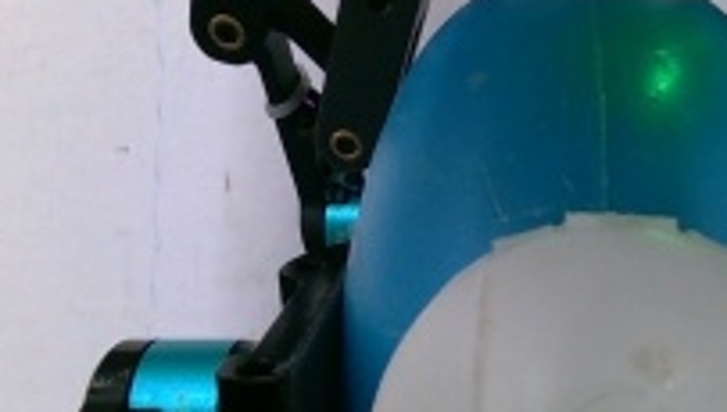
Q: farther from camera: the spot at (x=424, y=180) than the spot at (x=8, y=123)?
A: nope
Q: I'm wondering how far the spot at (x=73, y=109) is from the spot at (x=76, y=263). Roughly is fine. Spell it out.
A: fifty-three millimetres
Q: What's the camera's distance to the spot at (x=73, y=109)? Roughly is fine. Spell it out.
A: two hundred ninety-three millimetres
